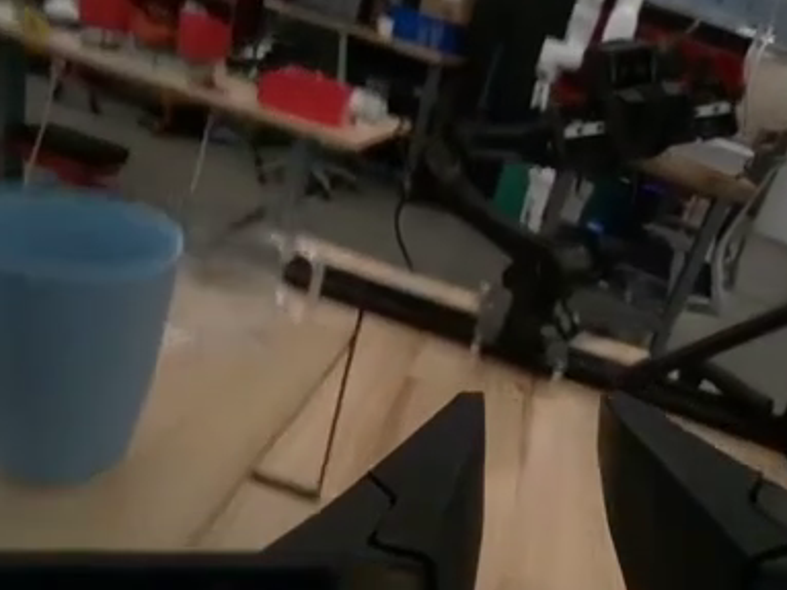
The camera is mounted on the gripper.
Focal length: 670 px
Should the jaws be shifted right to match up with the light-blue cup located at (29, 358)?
no

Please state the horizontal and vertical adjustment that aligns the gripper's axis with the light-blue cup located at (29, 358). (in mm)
175 to the left, 40 down

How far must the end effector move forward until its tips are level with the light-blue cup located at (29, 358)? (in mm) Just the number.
119

